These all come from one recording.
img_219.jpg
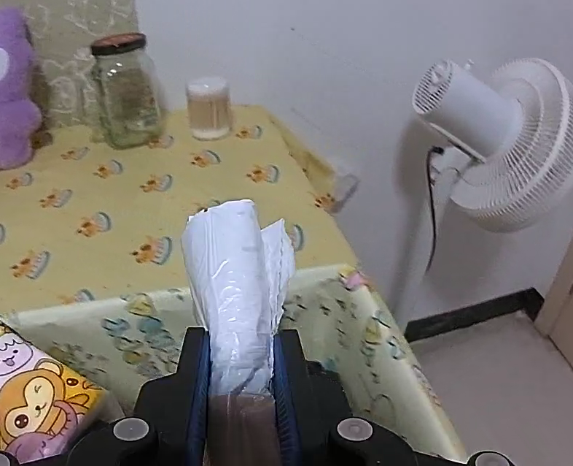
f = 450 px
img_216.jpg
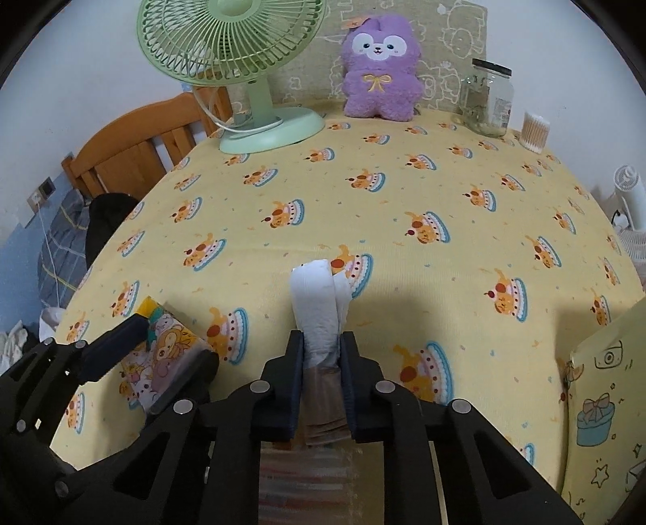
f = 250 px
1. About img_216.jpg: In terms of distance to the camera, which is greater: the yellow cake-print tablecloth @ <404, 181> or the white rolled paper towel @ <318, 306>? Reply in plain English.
I think the yellow cake-print tablecloth.
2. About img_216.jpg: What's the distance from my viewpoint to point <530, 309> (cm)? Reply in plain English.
Close to 12.4 cm.
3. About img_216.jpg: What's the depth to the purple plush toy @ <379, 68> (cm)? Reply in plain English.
The camera is 27.6 cm from the purple plush toy @ <379, 68>.
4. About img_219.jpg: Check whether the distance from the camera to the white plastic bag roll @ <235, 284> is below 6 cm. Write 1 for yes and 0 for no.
0
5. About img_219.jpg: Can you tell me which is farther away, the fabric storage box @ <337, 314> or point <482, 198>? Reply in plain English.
Point <482, 198> sits farther back.
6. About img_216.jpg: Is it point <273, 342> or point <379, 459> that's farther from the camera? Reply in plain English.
Point <273, 342>, I'd say.
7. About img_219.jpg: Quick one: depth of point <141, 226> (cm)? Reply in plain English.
Depth: 40.8 cm.
